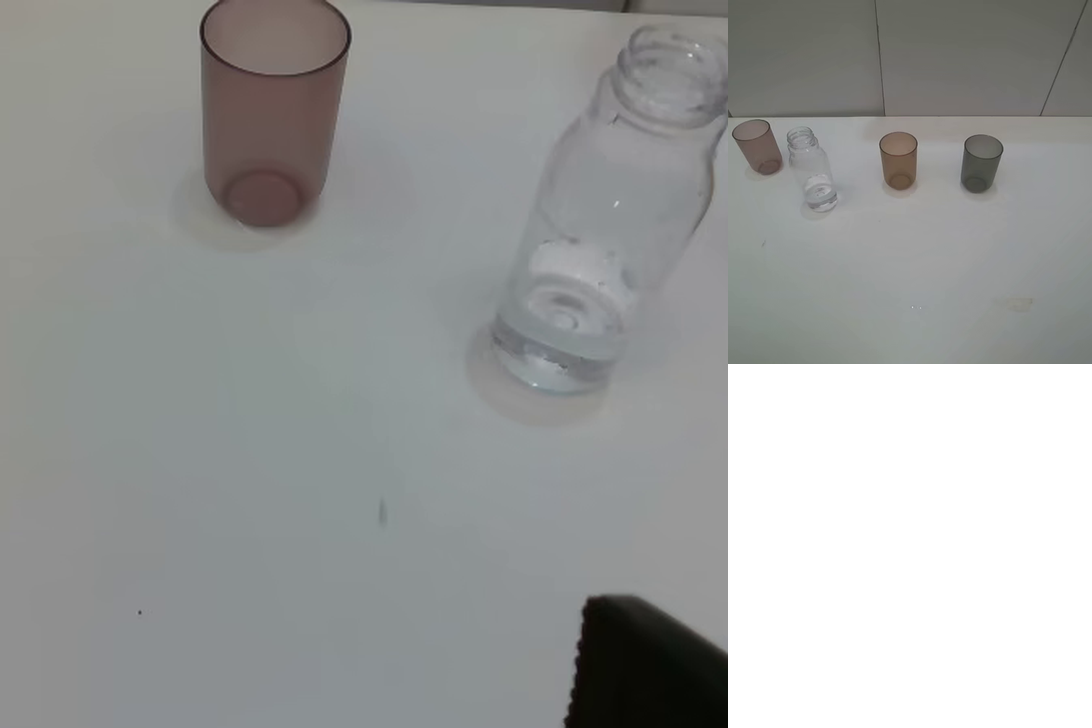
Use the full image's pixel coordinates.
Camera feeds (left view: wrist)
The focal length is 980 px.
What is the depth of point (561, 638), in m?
0.385
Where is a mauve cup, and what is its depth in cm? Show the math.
Location: (270, 111)
Endpoints: (203, 114), (338, 114)
Size in the image = 338 - 203 = 135 px
Real size ≈ 6.6 cm
Depth = focal length * real size / size in the image = 980 * 6.6 / 135 = 47.9 cm
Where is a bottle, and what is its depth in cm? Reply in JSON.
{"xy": [598, 228], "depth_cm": 39.4}
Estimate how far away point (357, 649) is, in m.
0.379
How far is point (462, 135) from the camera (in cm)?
57.8
